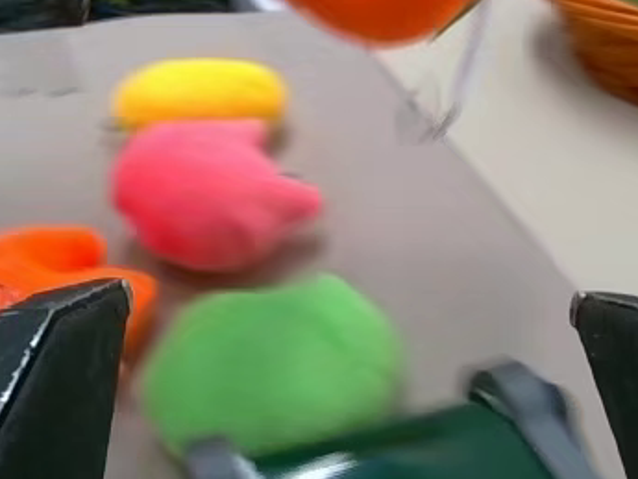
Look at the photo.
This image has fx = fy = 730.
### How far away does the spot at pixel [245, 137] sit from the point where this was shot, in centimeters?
Looks like 41.1cm.

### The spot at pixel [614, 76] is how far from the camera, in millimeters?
543mm or so.

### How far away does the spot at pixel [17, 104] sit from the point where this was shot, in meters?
It's 0.506m away.

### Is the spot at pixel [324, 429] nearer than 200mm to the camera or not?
nope

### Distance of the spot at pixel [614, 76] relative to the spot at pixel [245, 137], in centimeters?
Approximately 29.7cm.

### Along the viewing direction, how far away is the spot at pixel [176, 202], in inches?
Roughly 13.4in.

